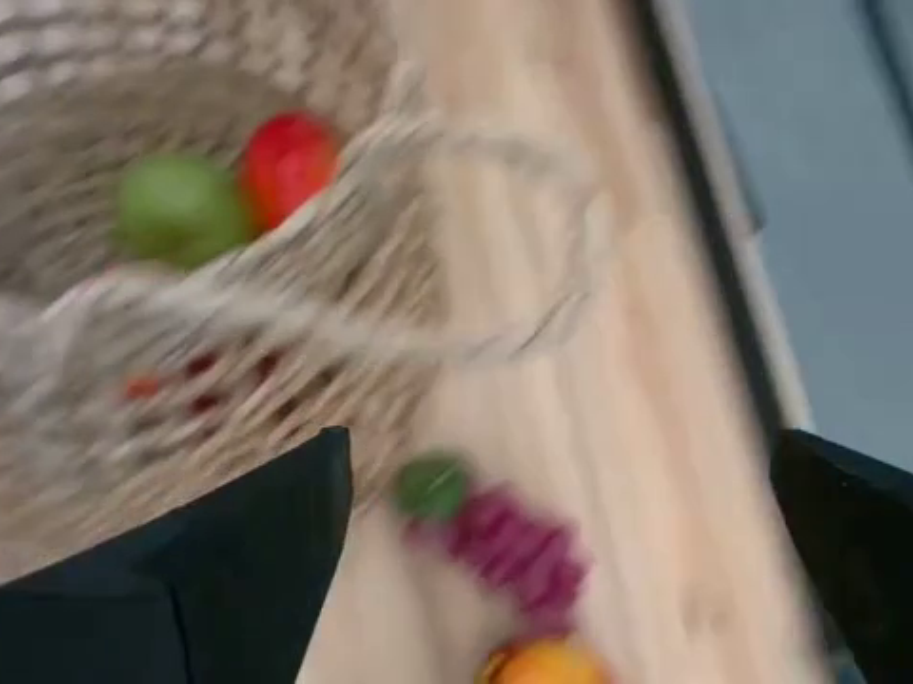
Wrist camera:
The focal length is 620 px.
- Would the red pepper at (288, 168) sit on the right once the photo is rotated through 180 degrees?
= yes
- Would a small leftward step of the gripper, as seen by the wrist camera, shrink its side-to-side gap to the green pear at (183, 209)?
= yes
